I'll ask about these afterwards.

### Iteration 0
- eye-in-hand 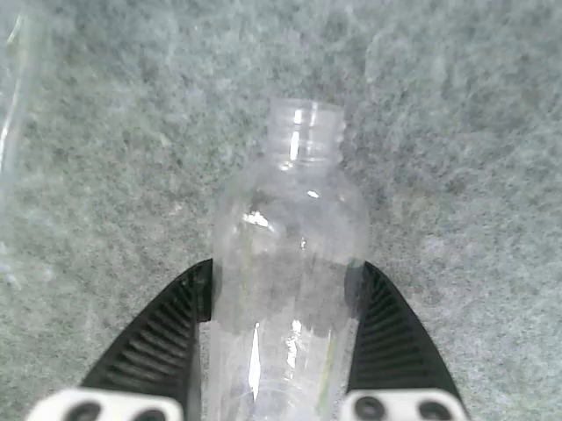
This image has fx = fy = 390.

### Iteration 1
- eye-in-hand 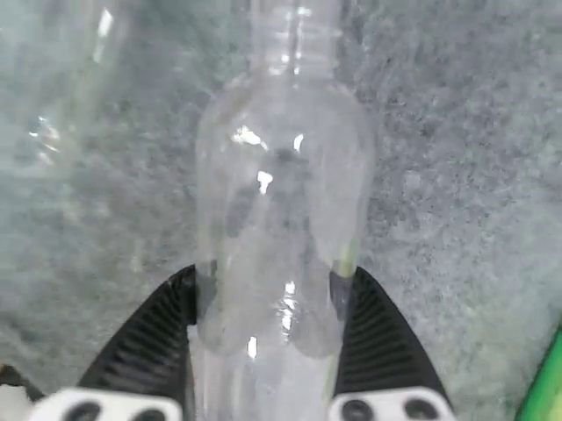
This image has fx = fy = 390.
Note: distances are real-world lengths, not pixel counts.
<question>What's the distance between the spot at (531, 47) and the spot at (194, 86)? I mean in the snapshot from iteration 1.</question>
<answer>13.9 cm</answer>
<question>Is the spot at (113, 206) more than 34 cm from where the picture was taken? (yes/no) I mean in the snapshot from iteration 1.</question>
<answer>No</answer>
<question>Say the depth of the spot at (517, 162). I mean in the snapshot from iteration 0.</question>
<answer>12.0 cm</answer>
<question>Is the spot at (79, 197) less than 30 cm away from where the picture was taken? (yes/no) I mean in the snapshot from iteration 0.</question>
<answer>Yes</answer>
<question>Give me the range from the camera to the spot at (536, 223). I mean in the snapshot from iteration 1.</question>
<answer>19.2 cm</answer>
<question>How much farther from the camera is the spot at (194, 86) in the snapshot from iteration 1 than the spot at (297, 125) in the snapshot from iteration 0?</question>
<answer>4.2 cm</answer>
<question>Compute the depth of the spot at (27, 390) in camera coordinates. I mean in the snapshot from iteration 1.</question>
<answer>18.7 cm</answer>
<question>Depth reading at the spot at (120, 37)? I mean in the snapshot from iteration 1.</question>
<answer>14.6 cm</answer>
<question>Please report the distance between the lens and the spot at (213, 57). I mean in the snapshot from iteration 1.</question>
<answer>15.2 cm</answer>
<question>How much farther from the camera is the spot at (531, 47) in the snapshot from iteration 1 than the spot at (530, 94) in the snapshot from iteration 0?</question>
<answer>5.3 cm</answer>
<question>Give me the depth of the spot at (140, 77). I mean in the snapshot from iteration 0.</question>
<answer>11.3 cm</answer>
